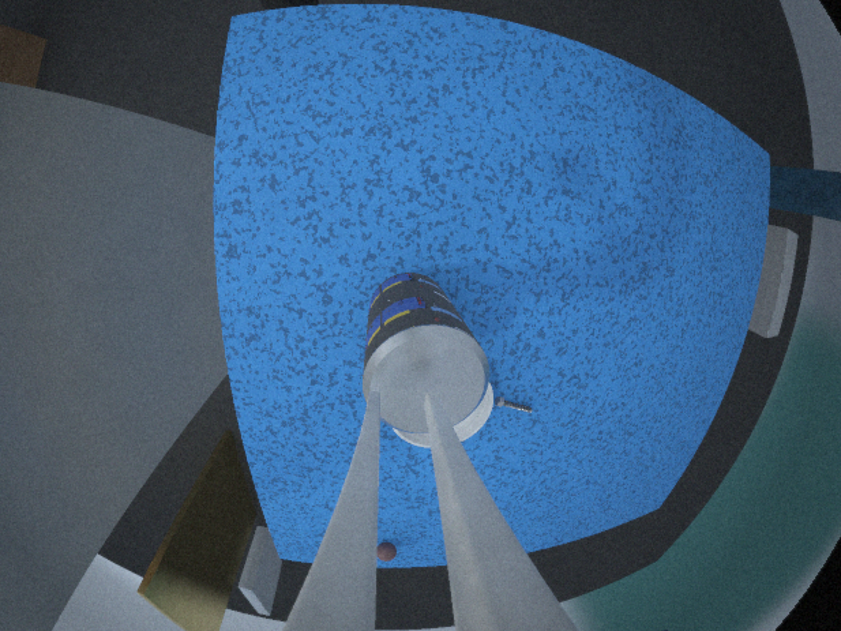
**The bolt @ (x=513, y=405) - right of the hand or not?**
yep

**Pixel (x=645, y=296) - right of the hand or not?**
yep

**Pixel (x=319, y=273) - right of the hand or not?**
nope

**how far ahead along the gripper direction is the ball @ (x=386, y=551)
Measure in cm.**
Still 12.5 centimeters.

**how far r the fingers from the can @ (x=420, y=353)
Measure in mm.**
Around 23 millimeters, I'd say.

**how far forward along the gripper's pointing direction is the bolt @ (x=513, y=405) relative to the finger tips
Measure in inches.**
The bolt @ (x=513, y=405): 5.3 inches.

